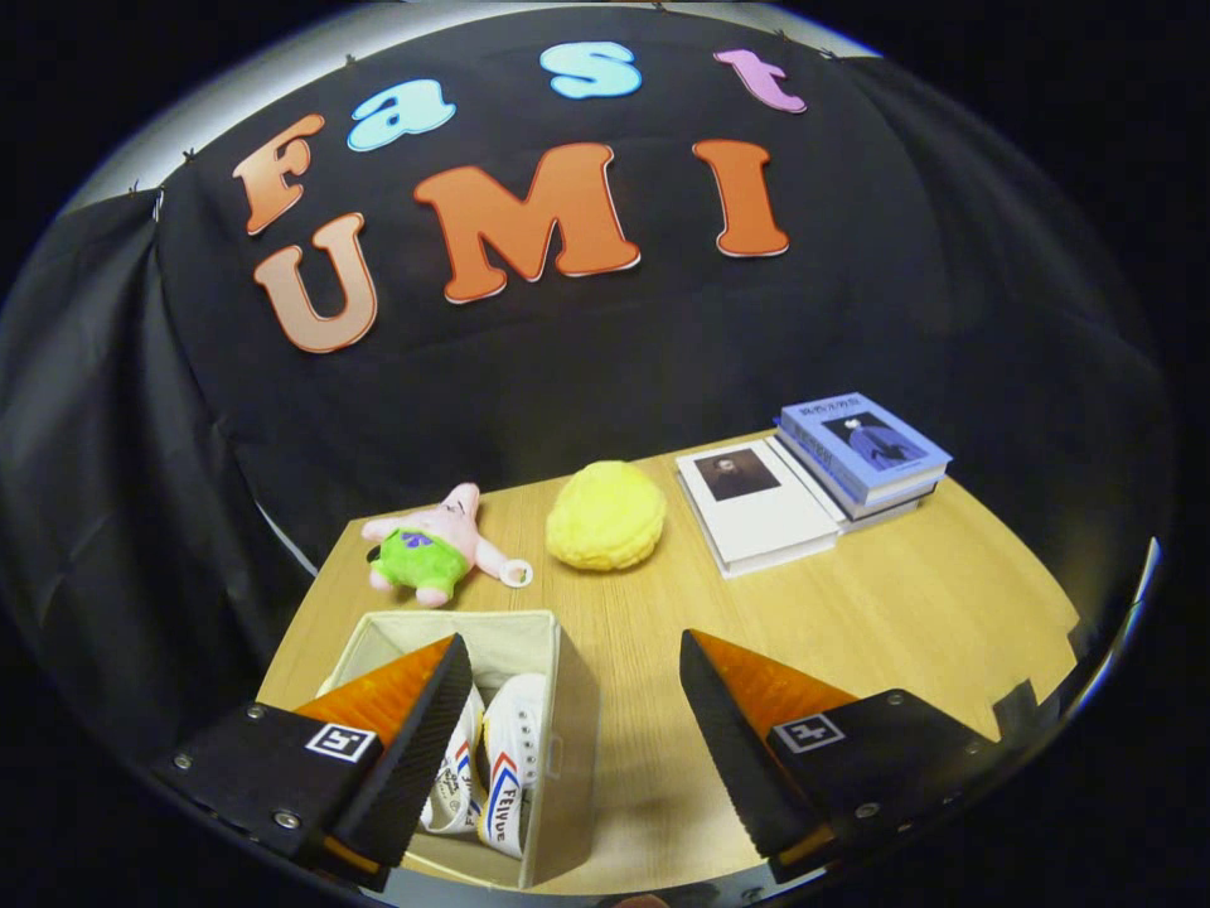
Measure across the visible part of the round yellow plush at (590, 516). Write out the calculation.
Real size ≈ 14.9 cm
Endpoints: (547, 516), (666, 516)
Size in pixels = 666 − 547 = 119 px
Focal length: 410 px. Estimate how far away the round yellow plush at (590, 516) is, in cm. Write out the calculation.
Distance from the camera = focal length × real size ÷ size in pixels = 410 × 14.9 ÷ 119 = 51.3 cm
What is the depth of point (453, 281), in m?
0.65
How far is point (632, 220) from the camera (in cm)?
59.4
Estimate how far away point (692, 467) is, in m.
0.66
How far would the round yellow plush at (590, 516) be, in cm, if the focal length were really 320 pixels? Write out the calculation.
Distance from the camera = focal length × real size ÷ size in pixels = 320 × 14.9 ÷ 119 = 40.1 cm
